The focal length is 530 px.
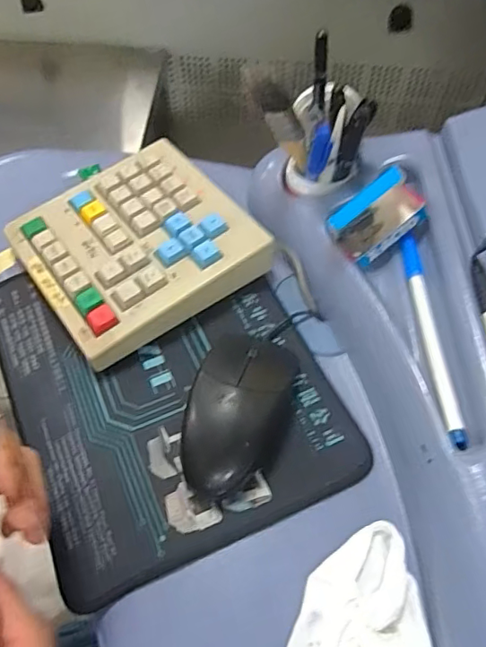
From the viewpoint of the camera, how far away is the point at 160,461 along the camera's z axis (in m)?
0.330

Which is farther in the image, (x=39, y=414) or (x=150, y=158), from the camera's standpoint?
(x=150, y=158)

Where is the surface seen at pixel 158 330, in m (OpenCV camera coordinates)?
(-0.061, 0.005, 0.377)

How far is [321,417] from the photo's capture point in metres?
0.346

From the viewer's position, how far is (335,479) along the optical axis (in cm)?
32.4

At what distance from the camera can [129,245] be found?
39.7 cm

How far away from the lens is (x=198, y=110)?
0.900m

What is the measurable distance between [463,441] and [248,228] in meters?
0.211

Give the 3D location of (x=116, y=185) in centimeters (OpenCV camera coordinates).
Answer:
(-10.4, -11.3, 42.9)

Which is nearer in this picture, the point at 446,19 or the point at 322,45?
the point at 322,45

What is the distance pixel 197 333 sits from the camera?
38.2 centimetres

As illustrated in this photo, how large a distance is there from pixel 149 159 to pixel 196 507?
28.0 centimetres

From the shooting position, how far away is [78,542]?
0.310 metres

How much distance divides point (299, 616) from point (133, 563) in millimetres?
96

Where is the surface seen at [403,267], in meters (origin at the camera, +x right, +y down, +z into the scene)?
(0.109, -0.038, 0.360)

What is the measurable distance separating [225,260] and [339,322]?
0.307 feet

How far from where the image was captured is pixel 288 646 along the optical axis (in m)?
0.272

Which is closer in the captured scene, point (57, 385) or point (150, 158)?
point (57, 385)

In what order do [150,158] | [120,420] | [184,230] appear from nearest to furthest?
[120,420]
[184,230]
[150,158]

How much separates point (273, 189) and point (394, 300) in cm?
15.2

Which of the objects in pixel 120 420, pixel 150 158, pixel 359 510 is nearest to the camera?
pixel 359 510

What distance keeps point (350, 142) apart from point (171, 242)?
0.491 ft

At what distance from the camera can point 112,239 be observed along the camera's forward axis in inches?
15.78
